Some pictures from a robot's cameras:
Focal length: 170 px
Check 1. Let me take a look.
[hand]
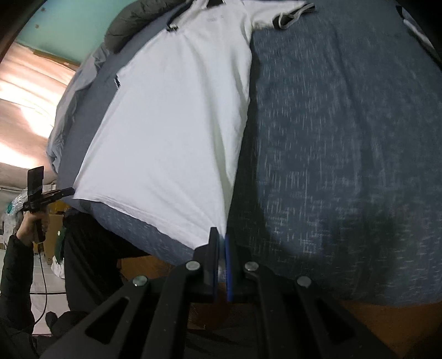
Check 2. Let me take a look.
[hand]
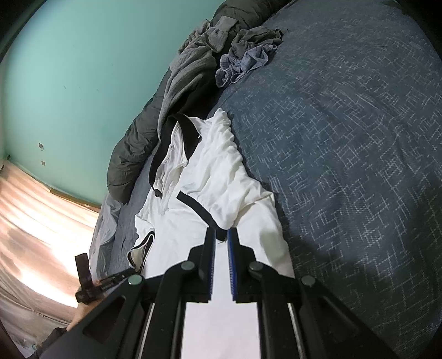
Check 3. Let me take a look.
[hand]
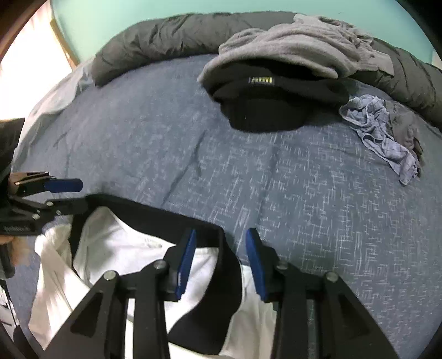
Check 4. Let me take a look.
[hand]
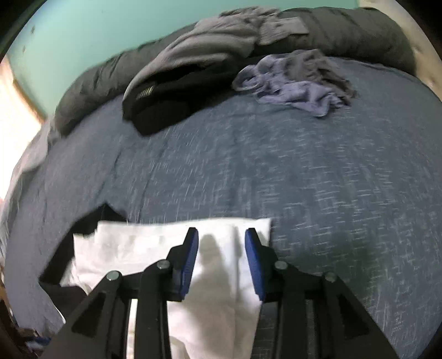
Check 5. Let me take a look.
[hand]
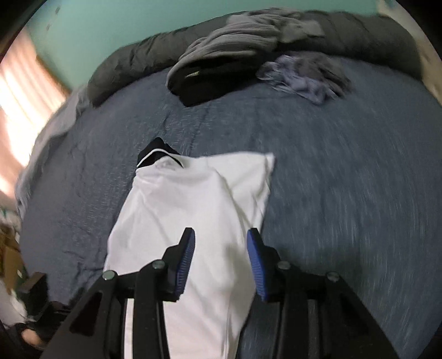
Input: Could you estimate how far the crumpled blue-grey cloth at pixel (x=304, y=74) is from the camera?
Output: 10.7 inches.
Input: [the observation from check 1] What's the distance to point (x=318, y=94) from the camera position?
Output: 6.1 inches.
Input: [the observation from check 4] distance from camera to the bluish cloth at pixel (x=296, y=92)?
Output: 7.9 inches.
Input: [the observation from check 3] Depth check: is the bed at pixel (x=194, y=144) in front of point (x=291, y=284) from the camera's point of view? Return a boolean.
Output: False
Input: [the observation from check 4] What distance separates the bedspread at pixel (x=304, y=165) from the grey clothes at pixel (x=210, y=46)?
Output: 11.6 inches.
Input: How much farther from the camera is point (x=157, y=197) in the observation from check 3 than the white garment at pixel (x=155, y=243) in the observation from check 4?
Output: 1.7 inches.
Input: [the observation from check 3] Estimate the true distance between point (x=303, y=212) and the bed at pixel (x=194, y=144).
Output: 6.5 inches.
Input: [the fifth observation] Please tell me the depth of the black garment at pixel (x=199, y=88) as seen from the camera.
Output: 13.5 inches.
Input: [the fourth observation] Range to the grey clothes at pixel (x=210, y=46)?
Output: 9.9 inches.
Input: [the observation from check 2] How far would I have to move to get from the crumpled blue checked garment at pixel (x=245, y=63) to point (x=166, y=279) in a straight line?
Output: 15.9 inches.
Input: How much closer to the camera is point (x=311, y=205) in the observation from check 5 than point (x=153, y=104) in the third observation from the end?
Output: 5.1 inches.
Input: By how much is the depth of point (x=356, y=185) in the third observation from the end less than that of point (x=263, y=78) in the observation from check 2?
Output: 3.7 inches.
